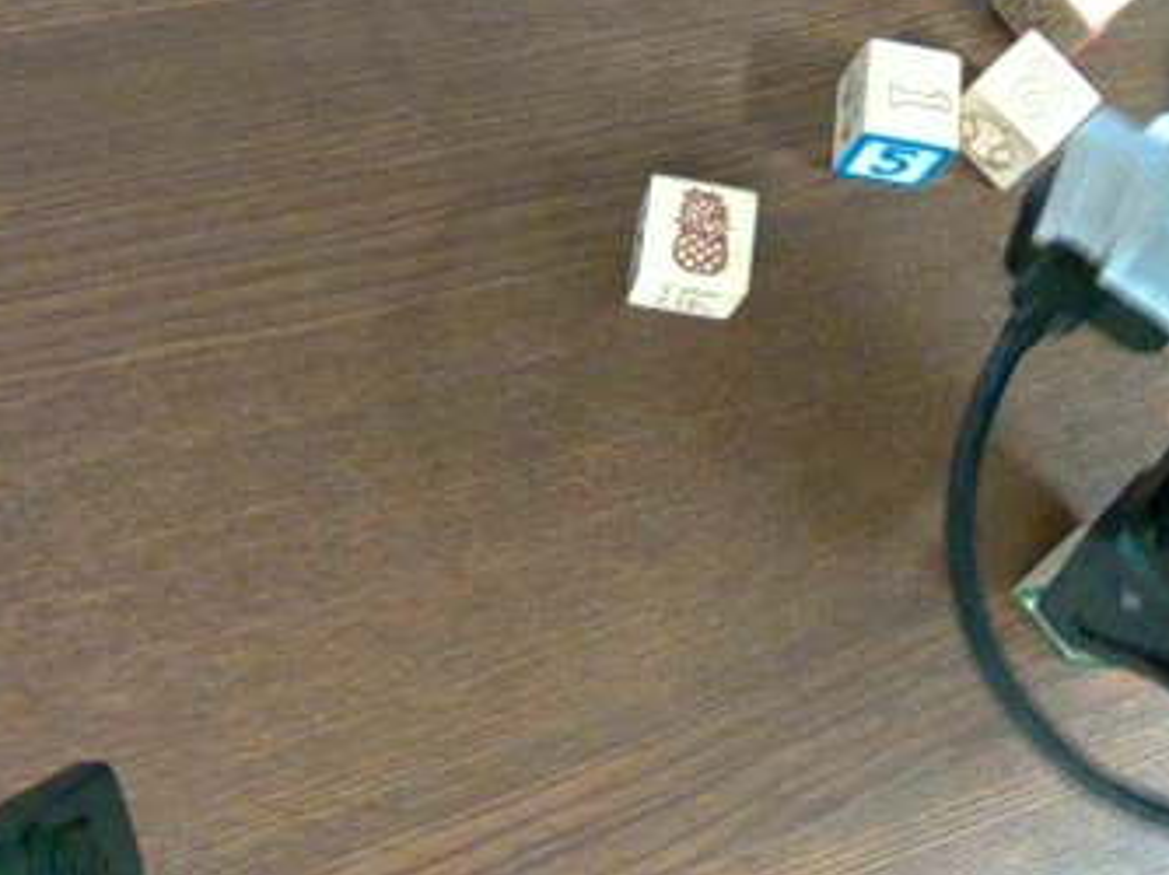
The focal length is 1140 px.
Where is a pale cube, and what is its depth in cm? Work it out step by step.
Location: (701, 218)
Endpoints: (683, 313), (705, 182)
Apparent size = √((705 − 683)² + (313 − 182)²) = 133 px
Physical size ≈ 3.7 cm
Depth = focal length × physical size / apparent size = 1140 × 3.7 / 133 = 31.7 cm
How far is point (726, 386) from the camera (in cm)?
33.7
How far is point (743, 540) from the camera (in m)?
0.33
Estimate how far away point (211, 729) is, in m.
0.29
